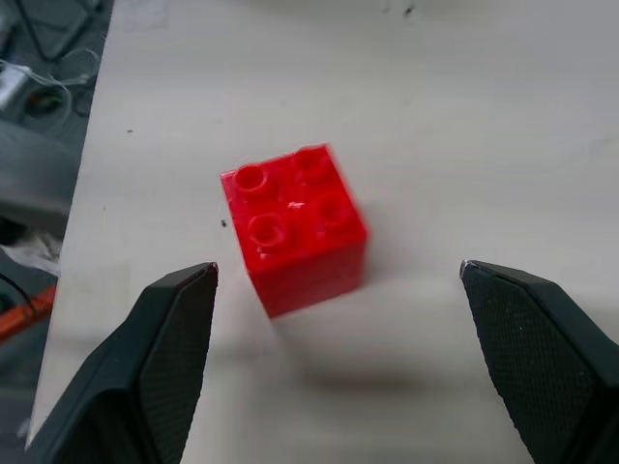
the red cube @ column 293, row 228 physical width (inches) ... 1.2
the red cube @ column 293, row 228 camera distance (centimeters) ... 9.4
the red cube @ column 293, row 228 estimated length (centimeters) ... 4.4
